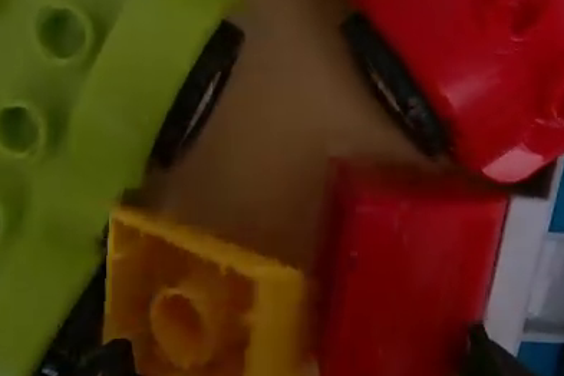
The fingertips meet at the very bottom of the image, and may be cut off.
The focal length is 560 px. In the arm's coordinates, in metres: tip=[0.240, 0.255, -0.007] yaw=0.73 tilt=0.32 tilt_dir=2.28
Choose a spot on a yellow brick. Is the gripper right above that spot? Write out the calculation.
Yellow brick: at (184, 322)
Where the gripper would land: (296, 372)
Error right in the image ≈ -0.018 m
Error up in the image ≈ 0.011 m
Image right, in the arm's axes = (cos(yaw), sin(yaw)) = (cos(0.73), sin(0.73)) = (0.745, 0.667)
Image up, in the arm's axes = (-sin(yaw), cos(yaw)) = (-0.667, 0.745)
Move = error right * image right + error up * image up = -0.018 * (0.745, 0.667) + 0.011 * (-0.667, 0.745) = (-0.021, -0.004) m
Goal = tip + move = (0.240, 0.255) + (-0.021, -0.004) = (0.219, 0.251) m
Distance to move = sqrt((-0.021)^2 + (-0.004)^2) = 0.021 m
Lined up (within 0.02 m)? 0.021 >= 0.02, so no
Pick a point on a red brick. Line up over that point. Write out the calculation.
Red brick: at (411, 279)
Where the gripper would land: (296, 372)
Error right in the image ≈ 0.017 m
Error up in the image ≈ 0.018 m
Image right, in the arm's axes = (cos(yaw), sin(yaw)) = (cos(0.73), sin(0.73)) = (0.745, 0.667)
Image up, in the arm's axes = (-sin(yaw), cos(yaw)) = (-0.667, 0.745)
Move = error right * image right + error up * image up = 0.017 * (0.745, 0.667) + 0.018 * (-0.667, 0.745) = (0.001, 0.025) m
Goal = tip + move = (0.240, 0.255) + (0.001, 0.025) = (0.241, 0.280) m
Distance to move = sqrt(0.001^2 + 0.025^2) = 0.025 m
Lined up to begin with (within 0.02 m)? 0.025 >= 0.02, so no
